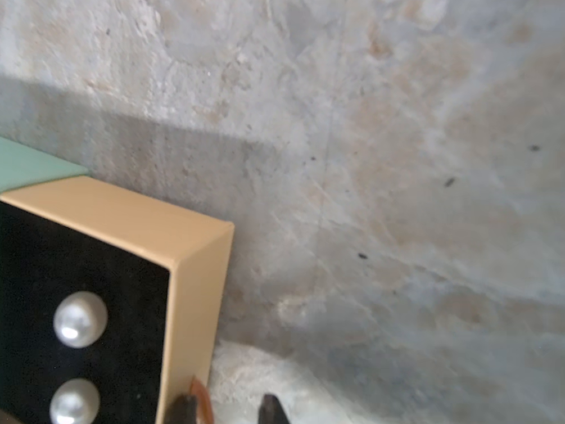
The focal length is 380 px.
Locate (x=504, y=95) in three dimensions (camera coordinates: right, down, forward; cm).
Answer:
(4.6, -2.3, 8.7)

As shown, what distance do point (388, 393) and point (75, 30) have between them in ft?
0.45

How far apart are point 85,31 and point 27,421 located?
0.12 metres

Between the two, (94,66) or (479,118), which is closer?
(479,118)

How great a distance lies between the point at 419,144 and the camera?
9.3 centimetres

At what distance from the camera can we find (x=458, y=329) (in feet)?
0.33

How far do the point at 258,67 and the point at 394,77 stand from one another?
3.4 centimetres

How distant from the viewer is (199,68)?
0.10 meters

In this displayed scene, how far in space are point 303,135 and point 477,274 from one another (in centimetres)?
5.1

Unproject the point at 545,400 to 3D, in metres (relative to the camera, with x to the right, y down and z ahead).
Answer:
(0.060, 0.040, 0.098)

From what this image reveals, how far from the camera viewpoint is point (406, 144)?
94 millimetres

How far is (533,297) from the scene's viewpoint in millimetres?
94

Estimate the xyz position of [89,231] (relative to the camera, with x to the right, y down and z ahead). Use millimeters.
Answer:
(-44, 4, 81)

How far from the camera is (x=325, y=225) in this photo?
0.336 feet

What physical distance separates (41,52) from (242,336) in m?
0.11

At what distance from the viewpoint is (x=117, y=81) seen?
11.0 cm

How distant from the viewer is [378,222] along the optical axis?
9.9 cm

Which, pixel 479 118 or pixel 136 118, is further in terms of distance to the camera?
pixel 136 118

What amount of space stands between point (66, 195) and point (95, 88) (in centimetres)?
3.7

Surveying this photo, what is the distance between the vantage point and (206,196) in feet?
0.36
